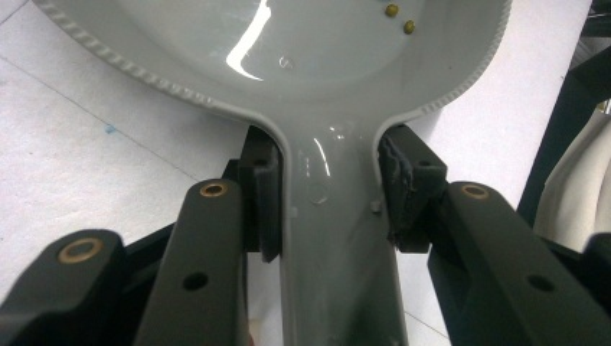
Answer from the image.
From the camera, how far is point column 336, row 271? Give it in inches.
3.1

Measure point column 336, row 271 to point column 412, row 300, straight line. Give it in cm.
6.2

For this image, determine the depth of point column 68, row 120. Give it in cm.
9.8

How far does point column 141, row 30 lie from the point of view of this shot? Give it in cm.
9.6

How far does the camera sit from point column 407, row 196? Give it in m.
0.076

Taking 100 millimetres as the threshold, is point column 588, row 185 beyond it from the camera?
yes

